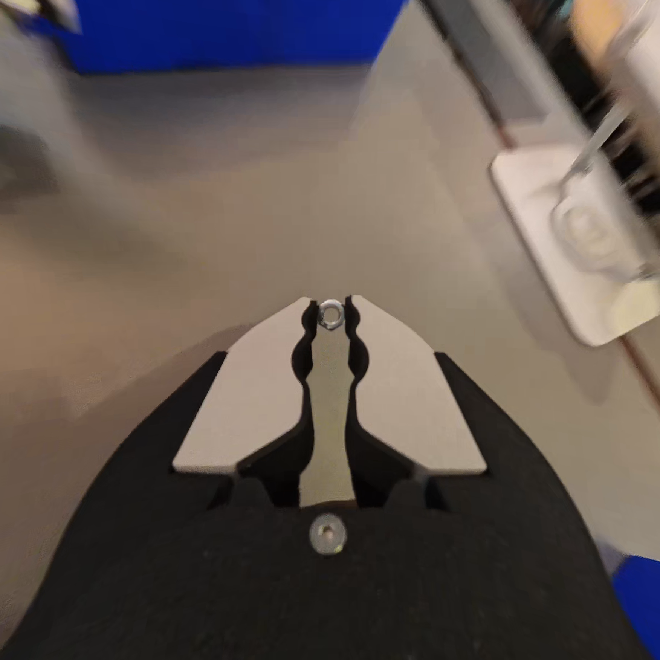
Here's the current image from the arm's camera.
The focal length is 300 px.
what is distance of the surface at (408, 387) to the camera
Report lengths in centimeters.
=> 8.2 cm.
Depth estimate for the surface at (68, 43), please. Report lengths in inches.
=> 7.4 in.
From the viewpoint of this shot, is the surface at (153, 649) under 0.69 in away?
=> Nope.
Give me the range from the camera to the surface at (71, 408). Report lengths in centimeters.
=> 15.8 cm.
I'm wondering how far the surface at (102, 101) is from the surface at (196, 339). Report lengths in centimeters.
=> 18.1 cm.
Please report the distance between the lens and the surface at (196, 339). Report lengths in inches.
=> 7.3 in.
